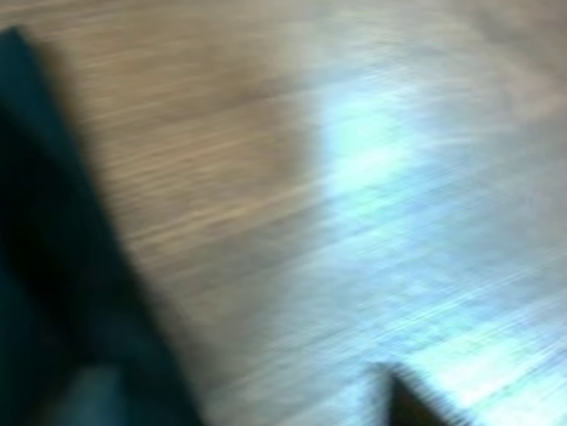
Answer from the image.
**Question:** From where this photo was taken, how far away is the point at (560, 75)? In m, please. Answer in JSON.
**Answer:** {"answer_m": 0.337}

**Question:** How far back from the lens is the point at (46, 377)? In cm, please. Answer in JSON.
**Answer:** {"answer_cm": 19.7}

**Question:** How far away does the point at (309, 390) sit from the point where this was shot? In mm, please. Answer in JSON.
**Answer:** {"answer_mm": 249}

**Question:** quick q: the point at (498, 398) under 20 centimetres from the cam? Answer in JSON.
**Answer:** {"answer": false}

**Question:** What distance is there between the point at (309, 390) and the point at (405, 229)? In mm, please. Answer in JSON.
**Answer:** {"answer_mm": 88}

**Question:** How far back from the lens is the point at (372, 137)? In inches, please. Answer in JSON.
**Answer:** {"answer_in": 10.8}

